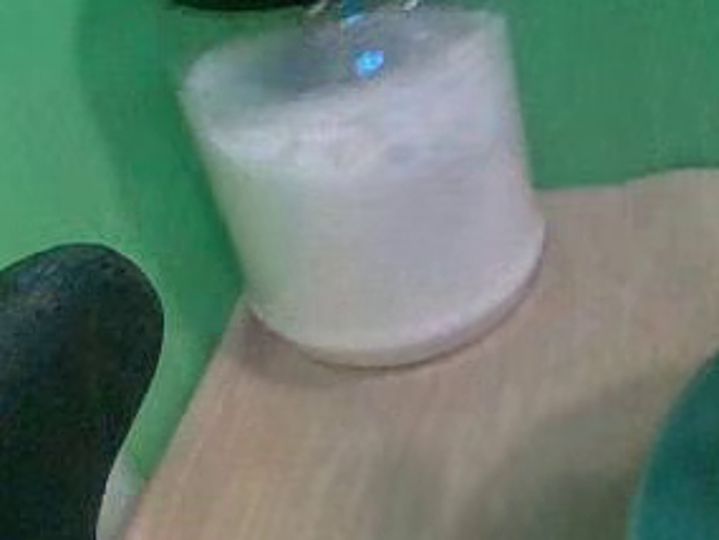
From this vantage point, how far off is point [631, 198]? ~38.3 cm.
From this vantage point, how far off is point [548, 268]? ~36.2 cm.
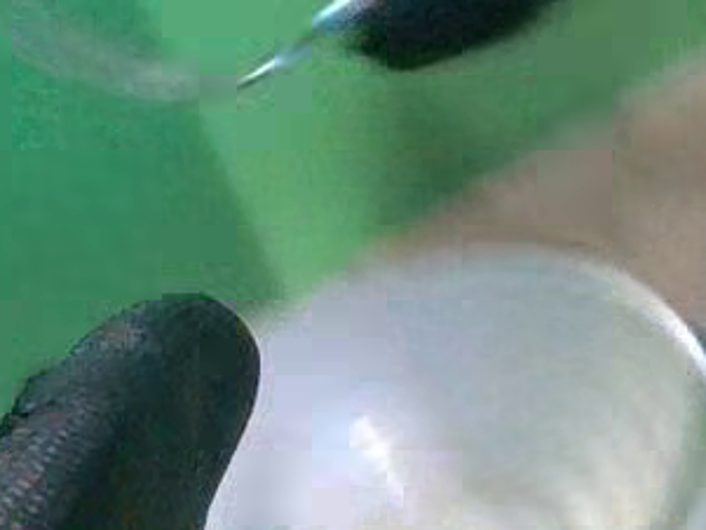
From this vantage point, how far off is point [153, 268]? ~39.9 cm.
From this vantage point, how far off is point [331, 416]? ~29.3 cm.
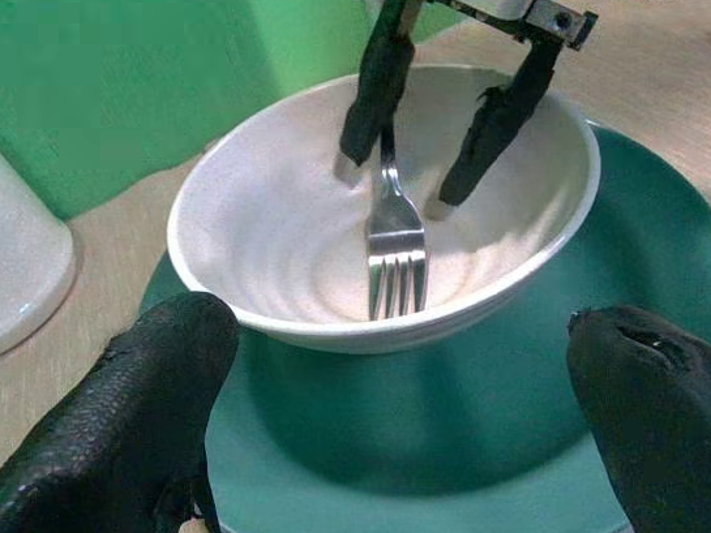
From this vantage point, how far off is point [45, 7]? ~28.3 cm.
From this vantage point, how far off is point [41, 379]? ~26.0 cm.
